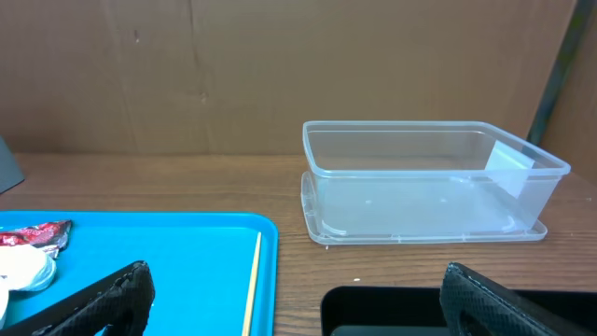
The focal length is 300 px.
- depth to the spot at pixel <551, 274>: 13.7 inches
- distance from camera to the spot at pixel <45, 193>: 19.1 inches
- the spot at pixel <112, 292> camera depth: 3.0 inches
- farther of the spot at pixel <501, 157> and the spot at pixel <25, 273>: the spot at pixel <501, 157>
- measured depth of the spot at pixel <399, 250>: 15.0 inches
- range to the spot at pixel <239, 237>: 15.4 inches
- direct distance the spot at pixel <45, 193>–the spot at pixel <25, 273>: 9.5 inches
